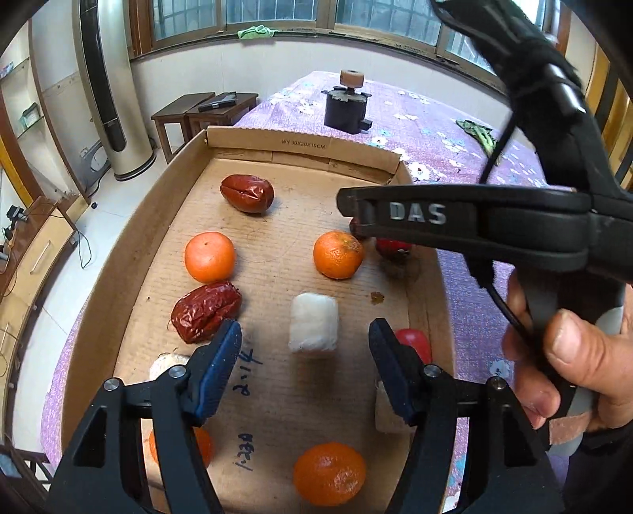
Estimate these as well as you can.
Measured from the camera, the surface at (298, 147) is 0.221 m away.
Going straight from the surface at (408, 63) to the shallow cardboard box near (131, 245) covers 1.359 m.
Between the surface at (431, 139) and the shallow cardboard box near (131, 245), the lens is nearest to the shallow cardboard box near (131, 245).
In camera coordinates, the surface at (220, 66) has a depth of 1.050 m.
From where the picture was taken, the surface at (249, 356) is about 0.131 m away.
